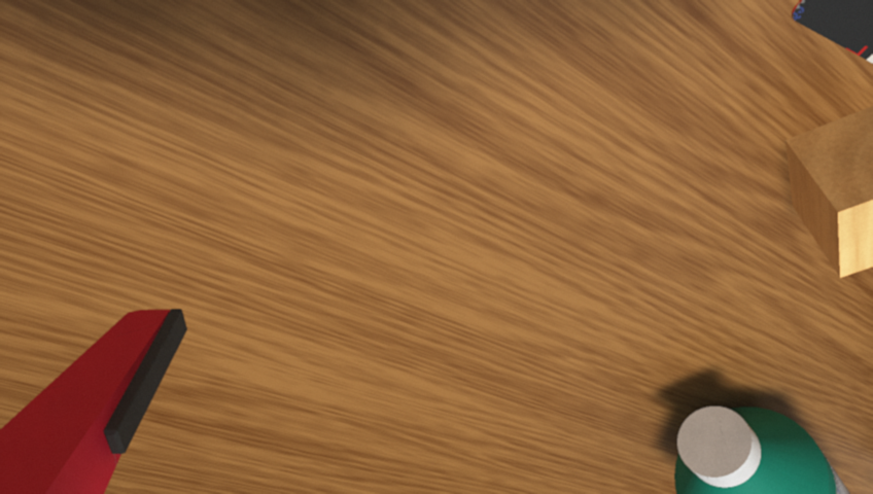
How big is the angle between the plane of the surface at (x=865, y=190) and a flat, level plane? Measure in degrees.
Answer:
~90°.
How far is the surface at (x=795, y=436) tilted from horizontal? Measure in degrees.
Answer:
~80°.
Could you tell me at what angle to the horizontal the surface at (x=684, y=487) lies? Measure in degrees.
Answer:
~88°.
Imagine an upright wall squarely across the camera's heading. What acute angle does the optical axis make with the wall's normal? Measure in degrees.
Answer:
~43°.
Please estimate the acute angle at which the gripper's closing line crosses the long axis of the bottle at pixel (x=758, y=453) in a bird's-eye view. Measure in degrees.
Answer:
~57°.
